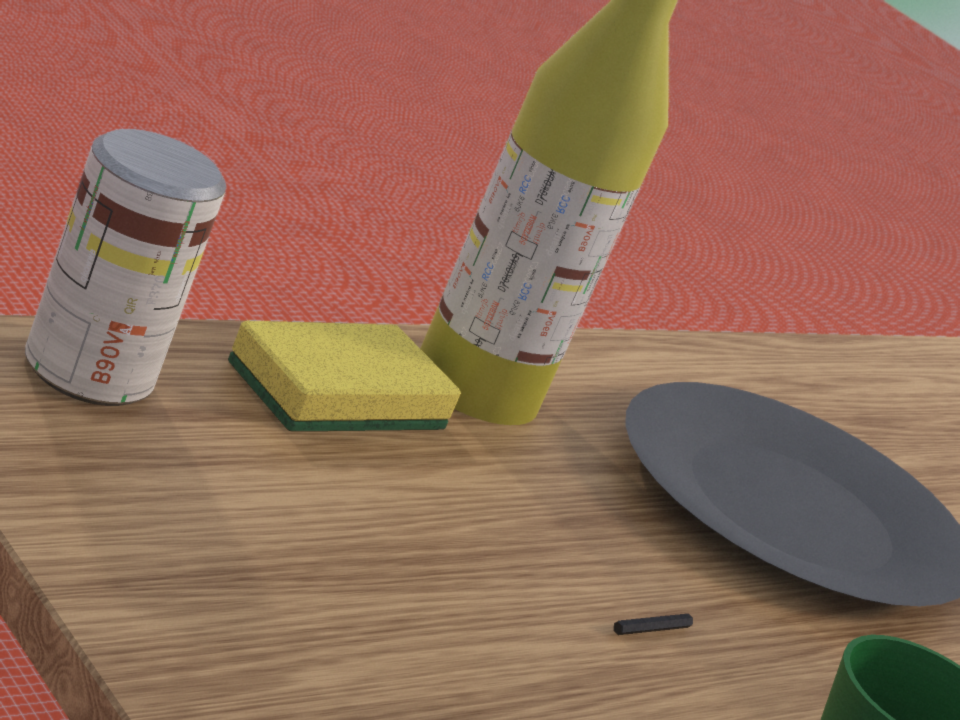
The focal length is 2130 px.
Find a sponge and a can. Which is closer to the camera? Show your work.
Sponge: pixel (342, 376), depth ≈ 110.1 cm
Can: pixel (124, 266), depth ≈ 99.5 cm
Depths: 99.5 < 110.1
Closer to the camera: can
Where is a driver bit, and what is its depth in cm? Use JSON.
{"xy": [653, 624], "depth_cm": 104.1}
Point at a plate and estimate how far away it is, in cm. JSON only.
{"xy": [798, 492], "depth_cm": 124.3}
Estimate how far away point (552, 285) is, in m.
1.14
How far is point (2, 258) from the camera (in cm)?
287.7
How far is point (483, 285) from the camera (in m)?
1.15
